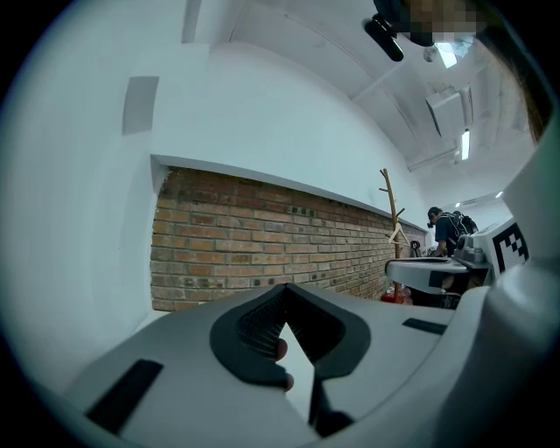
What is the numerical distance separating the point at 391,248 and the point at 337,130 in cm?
152.2

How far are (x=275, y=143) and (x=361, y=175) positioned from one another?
0.812m

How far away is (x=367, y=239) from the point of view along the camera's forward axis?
3.713 ft

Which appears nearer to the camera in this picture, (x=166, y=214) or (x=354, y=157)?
(x=166, y=214)

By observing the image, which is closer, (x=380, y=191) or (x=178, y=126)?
(x=178, y=126)

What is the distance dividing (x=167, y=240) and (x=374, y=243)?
5.288ft

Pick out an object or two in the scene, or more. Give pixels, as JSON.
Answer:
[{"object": "person", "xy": [449, 232]}]

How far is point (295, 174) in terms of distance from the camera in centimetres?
66.0

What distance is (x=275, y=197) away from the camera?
29.78 inches

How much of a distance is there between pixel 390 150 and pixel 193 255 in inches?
122.15

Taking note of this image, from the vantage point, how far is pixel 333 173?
0.812 metres

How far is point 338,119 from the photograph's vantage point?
1049 millimetres

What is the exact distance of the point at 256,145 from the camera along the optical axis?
1.915 ft

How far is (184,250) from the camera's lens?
1.650 ft

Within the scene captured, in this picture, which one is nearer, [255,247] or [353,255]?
[255,247]

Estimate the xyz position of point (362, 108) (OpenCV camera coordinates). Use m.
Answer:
(1.357, -1.863, 1.592)

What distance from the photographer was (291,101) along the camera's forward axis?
785 millimetres

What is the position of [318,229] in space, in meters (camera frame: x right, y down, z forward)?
(0.248, 0.058, 0.861)
